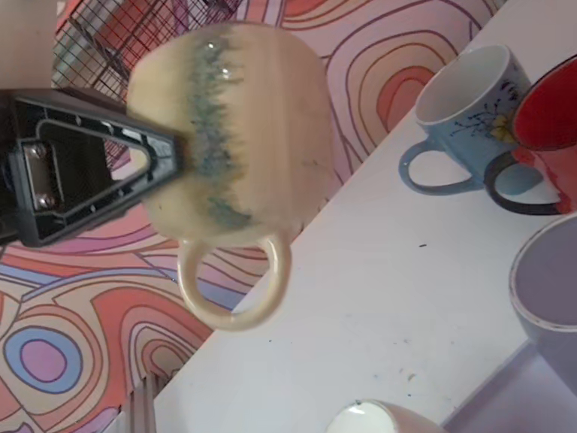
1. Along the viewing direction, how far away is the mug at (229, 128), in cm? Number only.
20.5
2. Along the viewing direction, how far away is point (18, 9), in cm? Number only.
21.6
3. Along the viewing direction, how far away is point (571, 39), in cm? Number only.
55.7
